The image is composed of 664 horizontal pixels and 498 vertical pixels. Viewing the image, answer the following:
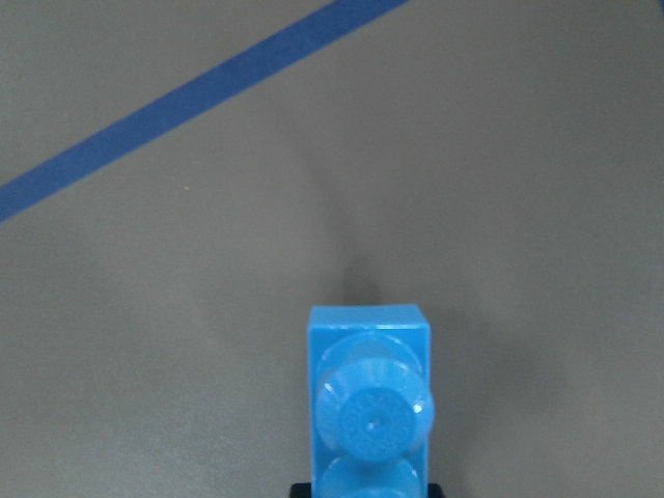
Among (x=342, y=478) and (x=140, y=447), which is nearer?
(x=342, y=478)

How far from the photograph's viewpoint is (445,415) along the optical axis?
15.9 centimetres

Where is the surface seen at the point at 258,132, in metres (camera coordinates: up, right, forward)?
(0.037, -0.023, 0.148)

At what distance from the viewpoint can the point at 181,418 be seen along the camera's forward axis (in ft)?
0.55

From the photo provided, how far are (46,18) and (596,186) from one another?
6.86 inches

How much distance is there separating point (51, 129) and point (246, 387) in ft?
0.34

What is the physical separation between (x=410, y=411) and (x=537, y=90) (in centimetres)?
9.8

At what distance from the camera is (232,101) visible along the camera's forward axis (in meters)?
0.15

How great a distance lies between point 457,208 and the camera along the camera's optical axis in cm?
14.7

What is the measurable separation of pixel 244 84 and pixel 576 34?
97 mm

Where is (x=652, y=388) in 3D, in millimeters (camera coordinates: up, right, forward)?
(-43, 101, 152)

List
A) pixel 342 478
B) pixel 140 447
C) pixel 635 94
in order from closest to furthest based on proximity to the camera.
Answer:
1. pixel 342 478
2. pixel 635 94
3. pixel 140 447

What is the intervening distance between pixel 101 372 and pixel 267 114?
104 mm

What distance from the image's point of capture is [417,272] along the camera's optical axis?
152 mm

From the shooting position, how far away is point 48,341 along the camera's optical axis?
16.5cm

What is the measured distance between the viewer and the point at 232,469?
16.8cm

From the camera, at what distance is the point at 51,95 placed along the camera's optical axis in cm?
15.1

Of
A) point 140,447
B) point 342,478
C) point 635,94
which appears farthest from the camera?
point 140,447

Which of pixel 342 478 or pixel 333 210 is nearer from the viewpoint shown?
pixel 342 478

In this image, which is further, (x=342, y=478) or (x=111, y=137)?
(x=111, y=137)

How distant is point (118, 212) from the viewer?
0.15 meters

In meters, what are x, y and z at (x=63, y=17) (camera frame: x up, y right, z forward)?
(0.072, -0.082, 0.147)
